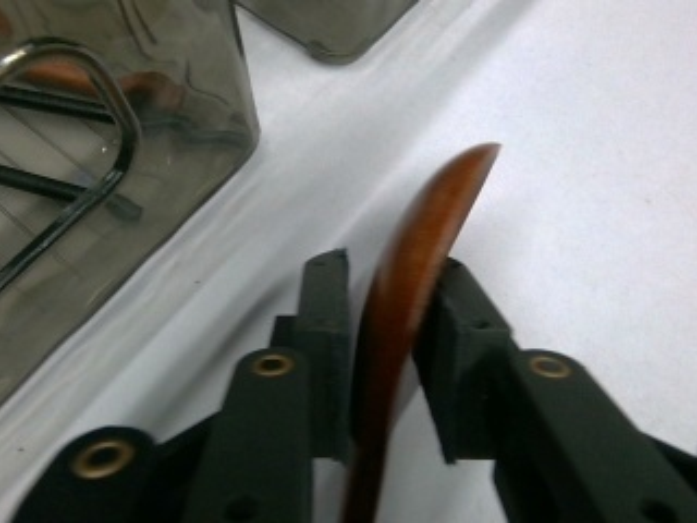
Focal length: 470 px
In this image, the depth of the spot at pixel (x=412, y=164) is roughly 5.0in.
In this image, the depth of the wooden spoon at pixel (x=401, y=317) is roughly 3.1in.
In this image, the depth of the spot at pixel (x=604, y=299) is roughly 4.5in.
